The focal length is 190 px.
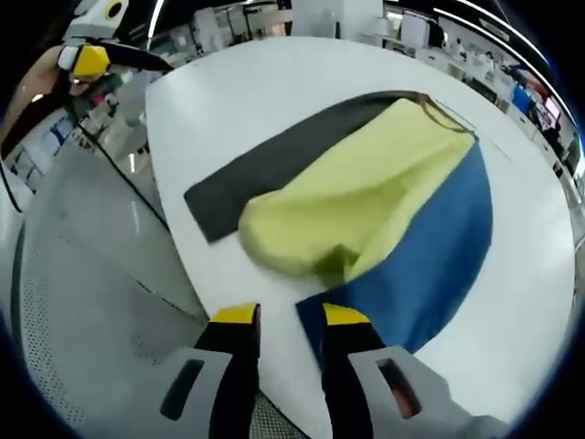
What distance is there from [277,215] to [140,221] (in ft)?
0.678

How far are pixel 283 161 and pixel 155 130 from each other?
0.357 m

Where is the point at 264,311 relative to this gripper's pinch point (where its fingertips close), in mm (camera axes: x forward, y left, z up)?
(8, 30, -14)

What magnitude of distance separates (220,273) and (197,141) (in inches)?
8.74

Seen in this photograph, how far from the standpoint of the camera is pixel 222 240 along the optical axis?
6.74 inches

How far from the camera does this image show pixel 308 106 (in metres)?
0.279

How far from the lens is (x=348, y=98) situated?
28.9 centimetres

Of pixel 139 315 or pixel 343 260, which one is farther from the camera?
pixel 139 315

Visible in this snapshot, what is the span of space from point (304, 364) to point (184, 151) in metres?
0.312

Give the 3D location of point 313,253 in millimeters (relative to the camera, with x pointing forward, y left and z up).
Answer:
(121, -16, -21)

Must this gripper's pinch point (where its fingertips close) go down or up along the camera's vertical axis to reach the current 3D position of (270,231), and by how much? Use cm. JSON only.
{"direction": "up", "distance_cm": 4.7}

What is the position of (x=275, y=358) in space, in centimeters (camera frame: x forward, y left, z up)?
(11.6, 1.0, -10.1)

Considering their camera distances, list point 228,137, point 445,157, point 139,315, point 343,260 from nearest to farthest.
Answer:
point 343,260
point 139,315
point 445,157
point 228,137

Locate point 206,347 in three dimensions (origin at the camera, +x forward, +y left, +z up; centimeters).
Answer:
(6.2, 3.4, -5.3)

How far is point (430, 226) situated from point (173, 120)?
1.611 ft

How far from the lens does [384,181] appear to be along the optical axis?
14.5 centimetres

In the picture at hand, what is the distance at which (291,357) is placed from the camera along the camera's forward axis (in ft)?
0.378

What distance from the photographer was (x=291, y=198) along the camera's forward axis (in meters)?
0.137

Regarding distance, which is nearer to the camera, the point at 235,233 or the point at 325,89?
the point at 235,233

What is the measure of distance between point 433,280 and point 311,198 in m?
0.114

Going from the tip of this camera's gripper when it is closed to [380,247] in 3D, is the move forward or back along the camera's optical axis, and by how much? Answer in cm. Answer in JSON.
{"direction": "back", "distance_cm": 2.4}

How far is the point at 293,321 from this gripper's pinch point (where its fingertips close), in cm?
2.1

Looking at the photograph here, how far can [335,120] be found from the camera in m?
0.240

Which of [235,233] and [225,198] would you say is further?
[225,198]

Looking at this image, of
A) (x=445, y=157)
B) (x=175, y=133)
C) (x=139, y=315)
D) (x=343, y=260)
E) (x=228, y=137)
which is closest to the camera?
(x=343, y=260)

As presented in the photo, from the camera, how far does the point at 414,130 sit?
20.1 centimetres

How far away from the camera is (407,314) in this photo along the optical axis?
103 mm
